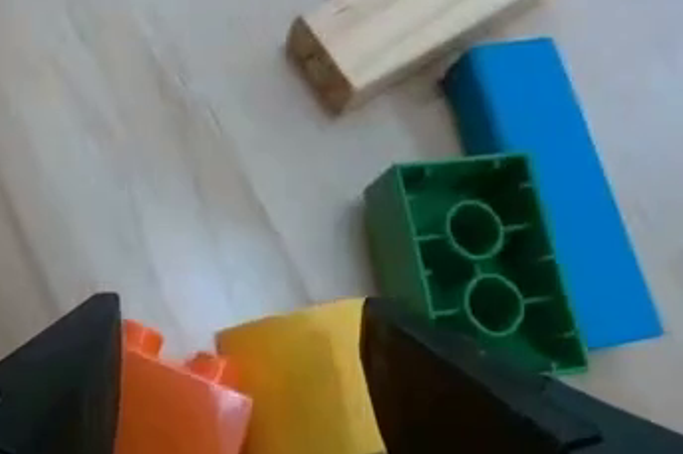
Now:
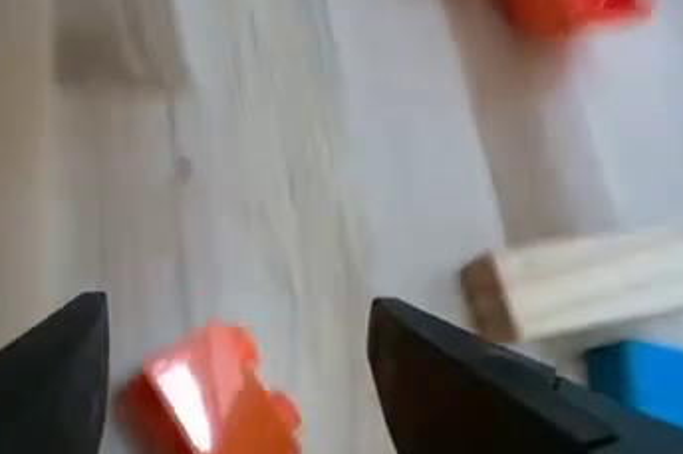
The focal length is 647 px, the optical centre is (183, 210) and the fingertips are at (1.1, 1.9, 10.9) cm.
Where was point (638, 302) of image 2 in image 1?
[474, 8]
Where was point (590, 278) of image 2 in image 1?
[416, 1]
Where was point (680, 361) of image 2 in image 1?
[533, 50]
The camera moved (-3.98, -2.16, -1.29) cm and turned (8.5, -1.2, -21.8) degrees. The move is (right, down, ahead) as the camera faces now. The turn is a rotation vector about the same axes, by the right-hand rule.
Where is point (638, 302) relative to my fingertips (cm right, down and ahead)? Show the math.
In image 1: (474, 8)
Lens distortion: small
Corrected for the turn = (474, 8) rotated by (-8.5, 1.2, 21.8) degrees = (520, 228)
Parallax in x = 520 - 638 = -118 px
Pixels from centre = 520 - 183 = 337 px
Depth = (focal length * move right - pixels from centre * move ahead) / parallax = (647 * (-3.98) - 337 * (-1.29)) / (-118) = (-2575.06 - (-434.73)) / (-118) = -2140.33 / (-118) = 18.1 cm
Right of the camera ≈ 12.9 cm
Down from the camera ≈ 2.6 cm
From the fingertips = (right, down, depth) - fingertips = (12.9, 2.6, 18.1) - (1.1, 1.9, 10.9) = (11.8, 0.7, 7.2) cm
Is that point where the fingertips would close? no
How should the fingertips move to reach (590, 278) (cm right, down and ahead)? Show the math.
In image 1: (416, 1)
Lens distortion: small
Corrected for the turn = (416, 1) rotated by (-8.5, 1.2, 21.8) degrees = (467, 200)
Parallax in x = 467 - 590 = -123 px
Pixels from centre = 467 - 183 = 284 px
Depth = (focal length * move right - pixels from centre * move ahead) / parallax = (647 * (-3.98) - 284 * (-1.29)) / (-123) = (-2575.06 - (-366.36)) / (-123) = -2208.7 / (-123) = 18.0 cm
Right of the camera ≈ 11.5 cm
Down from the camera ≈ 1.9 cm
From the fingertips = (right, down, depth) - fingertips = (11.5, 1.9, 18.0) - (1.1, 1.9, 10.9) = (10.4, 0.0, 7.1) cm
Is that point where the fingertips would close? no
